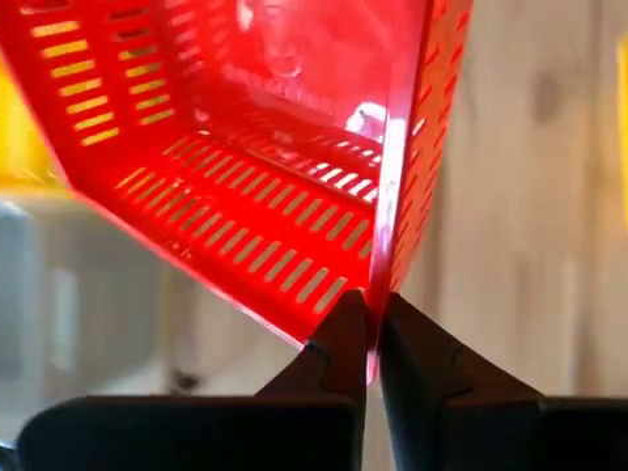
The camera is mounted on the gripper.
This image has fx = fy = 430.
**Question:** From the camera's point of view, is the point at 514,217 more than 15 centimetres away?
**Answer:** Yes

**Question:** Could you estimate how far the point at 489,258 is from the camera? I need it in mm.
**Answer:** 287

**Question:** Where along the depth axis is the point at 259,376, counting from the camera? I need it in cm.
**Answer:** 35.0

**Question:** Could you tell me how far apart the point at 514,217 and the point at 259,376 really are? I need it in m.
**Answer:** 0.233

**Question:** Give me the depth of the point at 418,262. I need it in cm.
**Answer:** 30.5

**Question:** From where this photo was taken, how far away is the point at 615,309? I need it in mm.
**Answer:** 258

